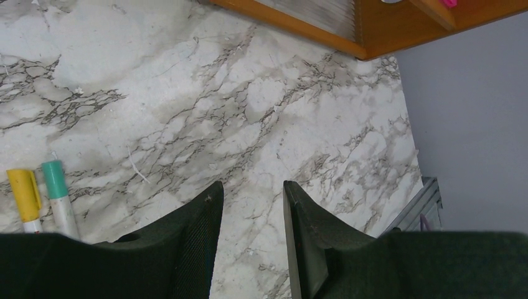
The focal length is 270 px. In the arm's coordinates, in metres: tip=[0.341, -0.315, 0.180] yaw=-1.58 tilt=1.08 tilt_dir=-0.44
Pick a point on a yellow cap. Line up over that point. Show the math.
Yellow cap: at (22, 182)
Where the gripper would land: (159, 178)
Offset right in the image ~ -0.105 m
Offset up in the image ~ 0.000 m
Image right, in the arm's axes = (cos(yaw), sin(yaw)) = (cos(-1.58), sin(-1.58)) = (-0.009, -1.000)
Image up, in the arm's axes = (-sin(yaw), cos(yaw)) = (1.000, -0.009)
Move = offset right * image right + offset up * image up = -0.105 * (-0.009, -1.000) + 0.000 * (1.000, -0.009) = (0.001, 0.105) m
Target = tip + move = (0.341, -0.315) + (0.001, 0.105) = (0.342, -0.210) m
Length of the move = sqrt(0.001**2 + 0.105**2) = 0.105 m
Lined up before the move (within 0.02 m)? 0.105 >= 0.02, so no
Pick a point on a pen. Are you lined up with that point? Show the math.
Pen: at (51, 167)
Where the gripper would land: (159, 178)
Offset right in the image ~ -0.088 m
Offset up in the image ~ 0.010 m
Image right, in the arm's axes = (cos(yaw), sin(yaw)) = (cos(-1.58), sin(-1.58)) = (-0.009, -1.000)
Image up, in the arm's axes = (-sin(yaw), cos(yaw)) = (1.000, -0.009)
Move = offset right * image right + offset up * image up = -0.088 * (-0.009, -1.000) + 0.010 * (1.000, -0.009) = (0.011, 0.088) m
Target = tip + move = (0.341, -0.315) + (0.011, 0.088) = (0.352, -0.227) m
Length of the move = sqrt(0.011**2 + 0.088**2) = 0.089 m
Lined up (within 0.02 m)? 0.089 >= 0.02, so no
